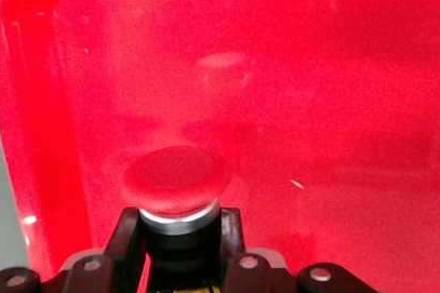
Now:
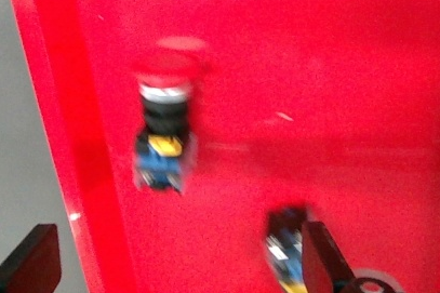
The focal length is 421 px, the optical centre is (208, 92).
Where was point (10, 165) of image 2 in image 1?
out of view
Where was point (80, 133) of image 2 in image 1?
[55, 185]
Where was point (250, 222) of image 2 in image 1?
hidden
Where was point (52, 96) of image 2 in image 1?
[22, 145]
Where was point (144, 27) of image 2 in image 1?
[138, 69]
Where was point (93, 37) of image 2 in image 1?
[76, 75]
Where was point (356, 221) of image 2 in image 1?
hidden
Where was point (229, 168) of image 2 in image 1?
hidden
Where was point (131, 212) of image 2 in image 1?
hidden
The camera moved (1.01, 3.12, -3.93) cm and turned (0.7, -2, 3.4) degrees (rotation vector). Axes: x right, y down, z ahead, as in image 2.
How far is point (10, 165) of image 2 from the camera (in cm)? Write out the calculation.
Match in image 1: out of view, so can't triangulate
Depth ≈ 30.8 cm
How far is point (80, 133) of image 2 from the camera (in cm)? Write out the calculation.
Match in image 1: (55, 185)
Lens distortion: small
With the camera's turn undone = (55, 185) rotated by (-0.7, 2, -3.4) degrees = (77, 198)
Parallax in y = 198 - 133 = 65 px
Pixels from centre = 198 - 92 = 106 px
Depth = (focal length × move down - pixels from centre × move ahead) / parallax = (421 × 3.12 - 106 × (-3.93)) / 65 = (1313.52 - (-416.58)) / 65 = 1730.1 / 65 = 26.6 cm
